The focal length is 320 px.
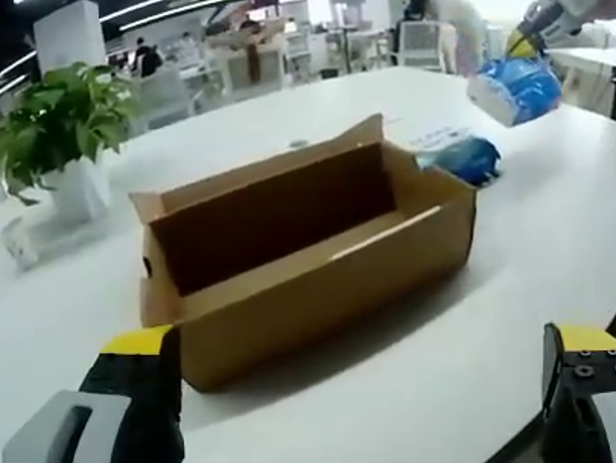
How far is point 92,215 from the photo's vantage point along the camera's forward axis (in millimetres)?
551

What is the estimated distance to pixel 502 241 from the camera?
1.022 feet

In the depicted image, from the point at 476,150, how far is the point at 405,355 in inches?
11.80

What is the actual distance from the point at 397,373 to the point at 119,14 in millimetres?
7141

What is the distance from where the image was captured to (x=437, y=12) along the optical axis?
2.516m

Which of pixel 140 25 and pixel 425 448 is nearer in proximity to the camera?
pixel 425 448

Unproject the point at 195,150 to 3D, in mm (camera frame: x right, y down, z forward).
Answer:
(-283, -192, 746)

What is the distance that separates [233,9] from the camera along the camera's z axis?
511.3 cm

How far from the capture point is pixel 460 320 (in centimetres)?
25.2

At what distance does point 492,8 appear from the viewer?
3725 mm

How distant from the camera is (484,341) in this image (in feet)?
0.747

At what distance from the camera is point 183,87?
239.6cm

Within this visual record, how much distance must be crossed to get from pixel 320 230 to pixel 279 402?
8.20 inches

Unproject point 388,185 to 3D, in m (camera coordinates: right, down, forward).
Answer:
(0.099, -0.056, 0.383)

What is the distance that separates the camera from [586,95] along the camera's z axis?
4.999 feet

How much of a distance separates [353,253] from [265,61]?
2.272 meters

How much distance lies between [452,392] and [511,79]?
1.296 ft

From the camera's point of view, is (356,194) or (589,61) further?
(589,61)

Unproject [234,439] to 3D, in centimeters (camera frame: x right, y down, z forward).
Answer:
(-6.2, 16.1, 20.7)

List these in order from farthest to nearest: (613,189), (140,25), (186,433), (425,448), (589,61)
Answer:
(140,25) → (589,61) → (613,189) → (186,433) → (425,448)

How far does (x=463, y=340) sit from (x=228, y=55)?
2.347 meters

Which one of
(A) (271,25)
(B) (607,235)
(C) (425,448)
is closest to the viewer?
(C) (425,448)

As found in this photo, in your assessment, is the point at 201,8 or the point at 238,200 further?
the point at 201,8
